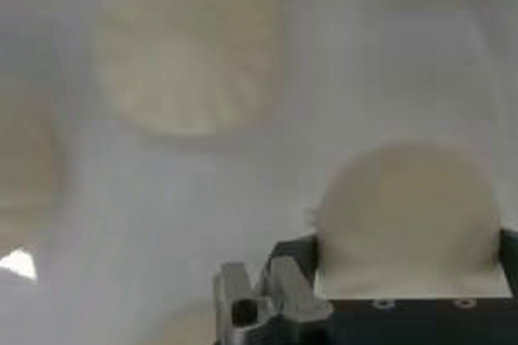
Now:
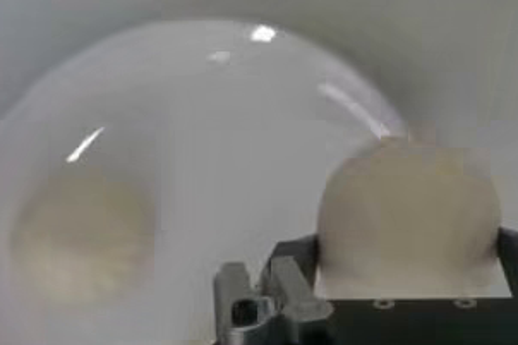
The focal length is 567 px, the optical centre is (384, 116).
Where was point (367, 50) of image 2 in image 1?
out of view
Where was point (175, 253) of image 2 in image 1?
[106, 203]
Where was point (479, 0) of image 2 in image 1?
out of view
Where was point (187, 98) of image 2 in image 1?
out of view
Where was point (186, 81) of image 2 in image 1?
out of view
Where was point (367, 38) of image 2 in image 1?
out of view
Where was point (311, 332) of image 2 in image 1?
on the gripper
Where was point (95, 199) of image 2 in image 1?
out of view
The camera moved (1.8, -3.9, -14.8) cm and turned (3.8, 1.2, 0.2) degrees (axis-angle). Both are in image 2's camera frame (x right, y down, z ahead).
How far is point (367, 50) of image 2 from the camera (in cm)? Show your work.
Same point in image 1: out of view, so can't triangulate
Estimated depth ≈ 43.4 cm
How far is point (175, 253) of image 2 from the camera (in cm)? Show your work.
Same point in image 1: (106, 203)
Lens distortion: small
Without the rotation = (106, 203) rotated by (-3.8, -1.2, -0.2) degrees = (88, 244)
Parallax in x = 88 − 175 = -87 px
Pixels from centre = 88 − 384 = -296 px
Depth = (focal length × move right − pixels from centre × move ahead) ÷ parallax = (567 × 1.8 − (-296) × (-14.8)) ÷ (-87) = (1020.6 − 4380.8) ÷ (-87) = -3360.2 ÷ (-87) = 38.6 cm
